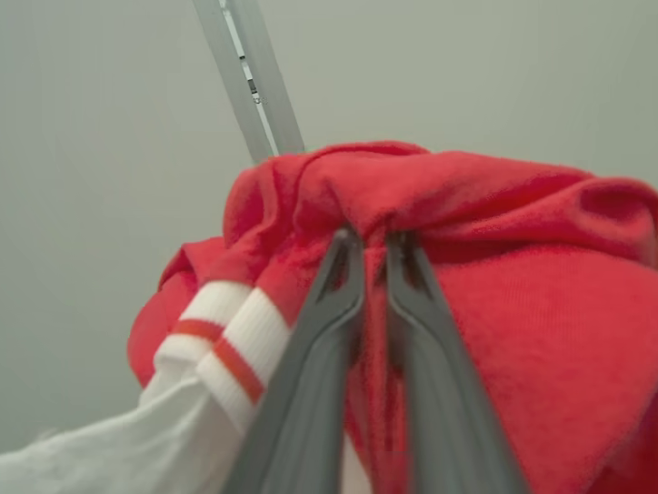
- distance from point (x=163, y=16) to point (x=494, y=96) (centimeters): 53.9
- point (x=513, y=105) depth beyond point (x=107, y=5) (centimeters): 29.1
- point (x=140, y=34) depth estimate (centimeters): 48.6
